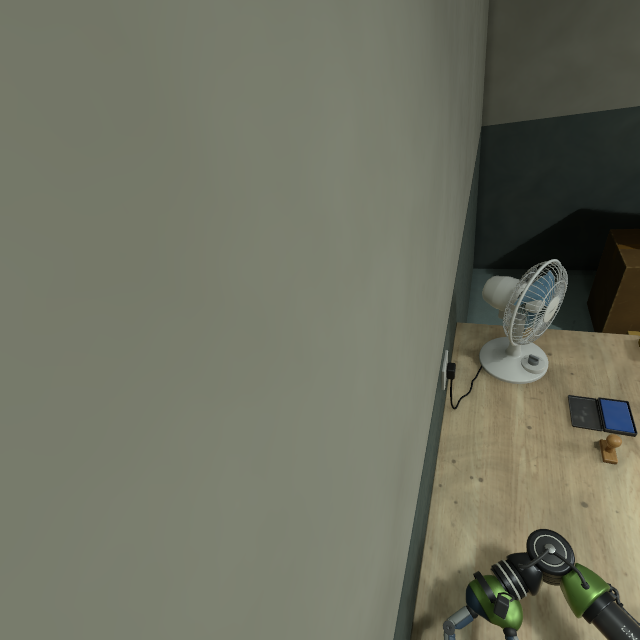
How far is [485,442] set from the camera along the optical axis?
104.1 cm

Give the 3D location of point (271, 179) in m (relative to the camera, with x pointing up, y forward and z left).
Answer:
(0.061, 0.156, 0.021)

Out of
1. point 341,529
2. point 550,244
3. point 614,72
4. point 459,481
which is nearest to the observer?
point 341,529

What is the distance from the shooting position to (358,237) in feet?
0.882

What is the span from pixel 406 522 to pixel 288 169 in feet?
2.055

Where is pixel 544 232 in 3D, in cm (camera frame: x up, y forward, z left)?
(67.1, 276.7, -172.3)

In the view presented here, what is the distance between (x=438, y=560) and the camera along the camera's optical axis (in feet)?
2.789

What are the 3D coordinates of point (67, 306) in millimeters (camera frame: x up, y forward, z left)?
(3, 83, 58)

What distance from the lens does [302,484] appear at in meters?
0.210

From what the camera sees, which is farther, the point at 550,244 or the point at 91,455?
the point at 550,244

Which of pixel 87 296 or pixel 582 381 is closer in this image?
pixel 87 296

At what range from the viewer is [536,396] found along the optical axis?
1.117 metres

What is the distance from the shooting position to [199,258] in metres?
0.120

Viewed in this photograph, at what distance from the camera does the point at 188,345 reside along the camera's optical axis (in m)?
0.119

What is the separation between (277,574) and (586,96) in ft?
9.727

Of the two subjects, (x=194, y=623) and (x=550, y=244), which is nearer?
(x=194, y=623)

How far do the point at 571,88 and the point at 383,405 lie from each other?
2740 mm

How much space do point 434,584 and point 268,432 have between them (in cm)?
89.3

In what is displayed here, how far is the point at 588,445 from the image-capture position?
974mm

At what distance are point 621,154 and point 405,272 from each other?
2.778 meters

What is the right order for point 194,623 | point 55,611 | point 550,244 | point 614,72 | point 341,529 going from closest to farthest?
point 55,611 < point 194,623 < point 341,529 < point 614,72 < point 550,244

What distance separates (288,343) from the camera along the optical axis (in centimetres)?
18.2

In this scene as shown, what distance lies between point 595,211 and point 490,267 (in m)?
0.800
